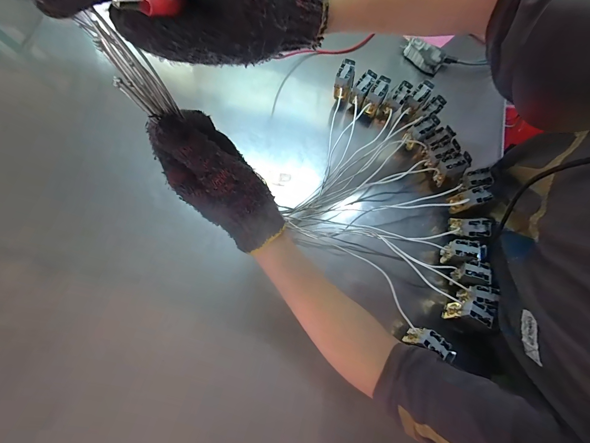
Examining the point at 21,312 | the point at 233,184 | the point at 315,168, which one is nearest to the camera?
the point at 233,184

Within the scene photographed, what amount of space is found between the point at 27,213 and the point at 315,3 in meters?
0.578

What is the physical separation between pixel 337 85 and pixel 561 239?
0.356m

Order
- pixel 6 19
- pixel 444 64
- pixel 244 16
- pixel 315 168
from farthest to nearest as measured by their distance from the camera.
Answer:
pixel 6 19, pixel 315 168, pixel 444 64, pixel 244 16

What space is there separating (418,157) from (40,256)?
0.641 metres

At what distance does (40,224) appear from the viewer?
0.468 metres

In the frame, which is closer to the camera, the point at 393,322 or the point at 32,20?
the point at 393,322

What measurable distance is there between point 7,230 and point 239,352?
443 millimetres

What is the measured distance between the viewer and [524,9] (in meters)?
0.235

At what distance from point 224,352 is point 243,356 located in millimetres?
29

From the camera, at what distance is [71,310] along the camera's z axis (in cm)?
40.2

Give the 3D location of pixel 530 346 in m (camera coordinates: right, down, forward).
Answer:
(0.213, 0.113, 0.248)

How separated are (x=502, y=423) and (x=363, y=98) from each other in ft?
1.404

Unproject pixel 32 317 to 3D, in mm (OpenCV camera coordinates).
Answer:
(-383, 139, 401)

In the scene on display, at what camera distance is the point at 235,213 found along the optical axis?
232 millimetres

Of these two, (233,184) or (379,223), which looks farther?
(379,223)

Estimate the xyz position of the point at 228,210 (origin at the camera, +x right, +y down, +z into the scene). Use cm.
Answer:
(-5.6, -0.9, 22.9)

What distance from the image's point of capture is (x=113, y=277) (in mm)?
432

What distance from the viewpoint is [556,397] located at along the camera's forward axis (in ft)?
0.689

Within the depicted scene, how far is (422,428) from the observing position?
0.256m

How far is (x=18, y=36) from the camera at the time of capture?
162.0 centimetres

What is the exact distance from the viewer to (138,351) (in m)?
0.395

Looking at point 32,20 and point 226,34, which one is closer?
point 226,34
